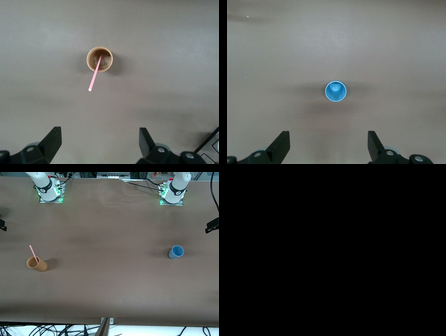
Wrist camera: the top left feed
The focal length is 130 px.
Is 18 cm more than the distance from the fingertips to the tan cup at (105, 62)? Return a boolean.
false
